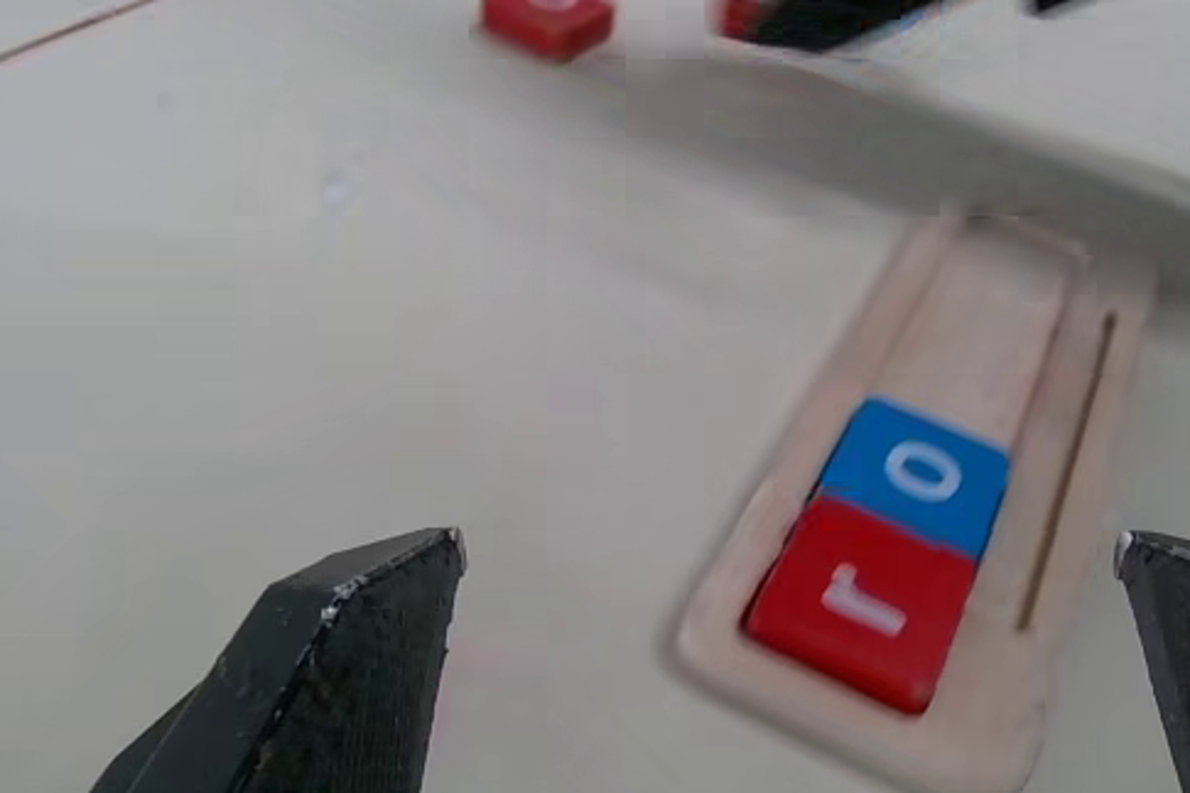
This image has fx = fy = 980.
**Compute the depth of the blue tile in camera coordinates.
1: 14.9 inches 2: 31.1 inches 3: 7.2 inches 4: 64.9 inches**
3

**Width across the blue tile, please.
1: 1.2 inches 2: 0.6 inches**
1

